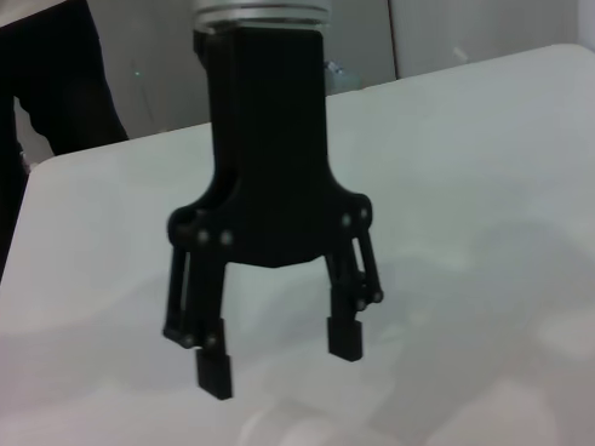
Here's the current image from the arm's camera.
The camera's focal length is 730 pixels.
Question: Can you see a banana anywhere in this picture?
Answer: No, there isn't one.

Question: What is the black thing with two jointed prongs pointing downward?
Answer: It is a robot gripper with two fingers.

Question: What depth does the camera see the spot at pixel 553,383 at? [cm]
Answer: 42.0

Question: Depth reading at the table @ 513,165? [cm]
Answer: 62.7

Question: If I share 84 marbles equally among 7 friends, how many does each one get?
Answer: Each friend gets 12 marbles.

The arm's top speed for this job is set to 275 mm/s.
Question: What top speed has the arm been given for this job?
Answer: 275 mm/s

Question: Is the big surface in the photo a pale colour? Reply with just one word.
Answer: Yes

